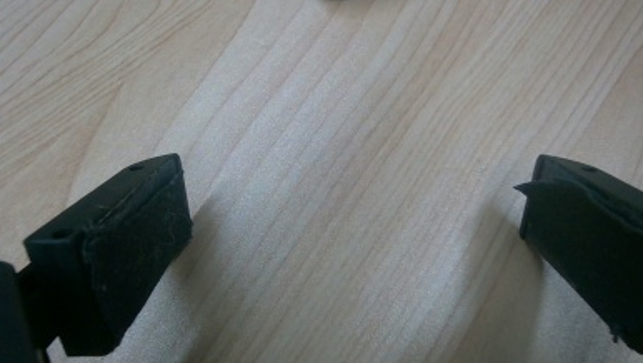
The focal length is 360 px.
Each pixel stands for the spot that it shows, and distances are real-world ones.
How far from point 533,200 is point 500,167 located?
2.3cm

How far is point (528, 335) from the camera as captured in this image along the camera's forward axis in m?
0.087

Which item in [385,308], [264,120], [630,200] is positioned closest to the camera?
[630,200]

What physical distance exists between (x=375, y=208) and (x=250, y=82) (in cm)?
5.7

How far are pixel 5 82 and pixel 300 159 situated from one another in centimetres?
9.9

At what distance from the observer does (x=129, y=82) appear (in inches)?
4.61

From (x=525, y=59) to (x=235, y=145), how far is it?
0.099 metres

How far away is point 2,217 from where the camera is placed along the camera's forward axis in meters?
0.101

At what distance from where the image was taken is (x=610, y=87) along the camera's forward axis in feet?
0.372

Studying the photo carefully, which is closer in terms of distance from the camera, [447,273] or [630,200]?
[630,200]

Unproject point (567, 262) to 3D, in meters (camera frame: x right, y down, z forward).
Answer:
(0.051, 0.017, 0.074)

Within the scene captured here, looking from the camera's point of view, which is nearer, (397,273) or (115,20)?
(397,273)

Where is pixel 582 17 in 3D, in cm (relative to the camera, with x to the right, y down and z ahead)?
(9.3, -5.9, 12.5)

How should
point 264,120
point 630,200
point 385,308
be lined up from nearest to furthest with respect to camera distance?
1. point 630,200
2. point 385,308
3. point 264,120

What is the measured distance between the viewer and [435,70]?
117mm

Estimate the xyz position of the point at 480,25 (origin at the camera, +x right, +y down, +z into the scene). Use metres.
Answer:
(0.056, -0.055, 0.124)

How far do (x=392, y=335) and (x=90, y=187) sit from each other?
9.1 centimetres

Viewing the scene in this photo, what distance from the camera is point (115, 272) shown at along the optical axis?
0.062 meters

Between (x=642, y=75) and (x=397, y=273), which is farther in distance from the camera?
(x=642, y=75)

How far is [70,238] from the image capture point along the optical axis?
5.4 centimetres

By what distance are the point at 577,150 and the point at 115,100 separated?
5.60 inches

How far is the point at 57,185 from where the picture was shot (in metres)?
0.104

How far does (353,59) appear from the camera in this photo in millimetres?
119
